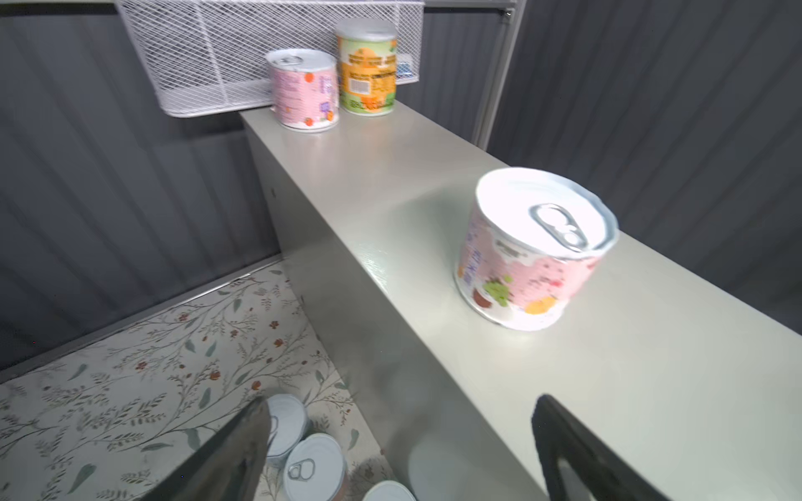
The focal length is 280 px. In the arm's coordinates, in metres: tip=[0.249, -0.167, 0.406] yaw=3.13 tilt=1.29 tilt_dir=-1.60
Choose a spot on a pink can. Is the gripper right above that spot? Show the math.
Pink can: pixel (302, 68)
Going straight down, the gripper lands at: (394, 454)
Gap right in the picture ≈ -0.100 m
Gap up in the picture ≈ 0.301 m
Picture right, in the arm's axes = (cos(yaw), sin(yaw)) = (cos(3.13), sin(3.13)) = (-1.000, 0.012)
Picture up, in the arm's axes = (-sin(yaw), cos(yaw)) = (-0.012, -1.000)
Move = gap right × picture right + gap up × picture up = -0.100 × (-1.000, 0.012) + 0.301 × (-0.012, -1.000) = (0.096, -0.302) m
New position = tip + move = (0.249, -0.167) + (0.096, -0.302) = (0.345, -0.469) m
Distance to move = √(0.096² + (-0.302)²) = 0.317 m
Lined up (within 0.02 m)? 0.317 ≥ 0.02, so no
